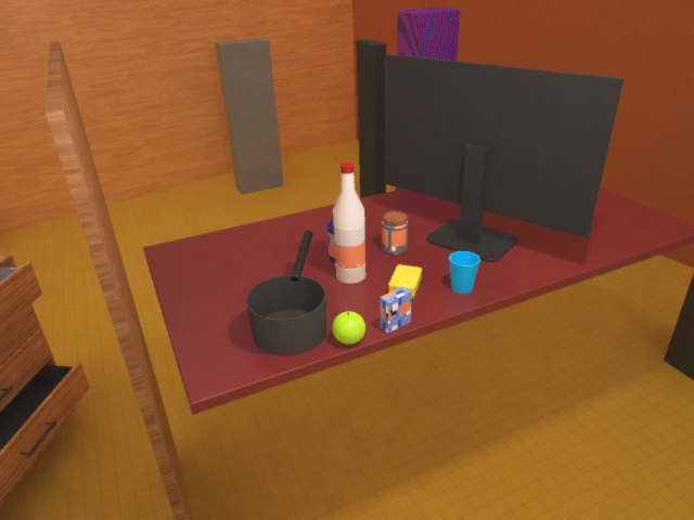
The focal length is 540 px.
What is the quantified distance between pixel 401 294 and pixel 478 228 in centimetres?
42.4

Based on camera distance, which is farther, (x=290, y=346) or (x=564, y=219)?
(x=564, y=219)

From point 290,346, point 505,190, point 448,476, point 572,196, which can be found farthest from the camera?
point 448,476

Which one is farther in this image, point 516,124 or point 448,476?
point 448,476

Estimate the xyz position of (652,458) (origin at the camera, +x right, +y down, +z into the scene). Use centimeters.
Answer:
(107.7, 70.2, 189.0)

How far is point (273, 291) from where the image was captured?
1.224m

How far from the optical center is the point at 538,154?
4.243 feet

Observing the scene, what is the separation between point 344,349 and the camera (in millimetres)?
1133

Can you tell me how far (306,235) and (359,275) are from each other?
6.59 inches

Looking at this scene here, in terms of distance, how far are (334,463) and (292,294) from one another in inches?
37.20

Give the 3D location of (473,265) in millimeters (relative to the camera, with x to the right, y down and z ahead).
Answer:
(295, 14, 1250)

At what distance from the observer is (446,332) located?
8.342 feet

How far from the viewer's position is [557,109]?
1221mm

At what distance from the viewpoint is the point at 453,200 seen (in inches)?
59.25

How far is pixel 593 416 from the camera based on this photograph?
206.5 cm

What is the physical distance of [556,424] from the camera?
2039 mm

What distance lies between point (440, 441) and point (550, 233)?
0.902 m
